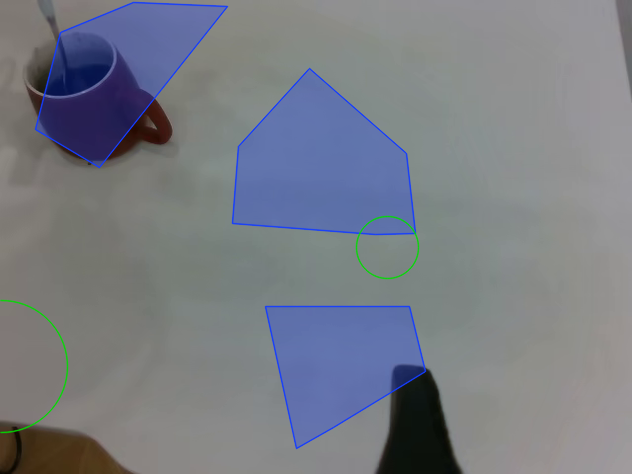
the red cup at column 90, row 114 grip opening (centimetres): 9.4
